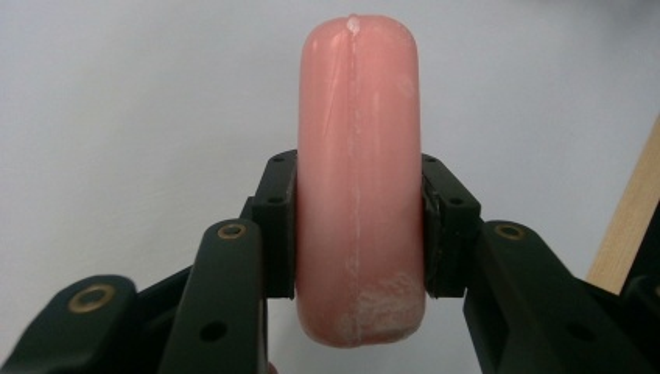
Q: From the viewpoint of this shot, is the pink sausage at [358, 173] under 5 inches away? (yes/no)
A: Yes.
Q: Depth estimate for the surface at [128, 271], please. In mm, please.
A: 150
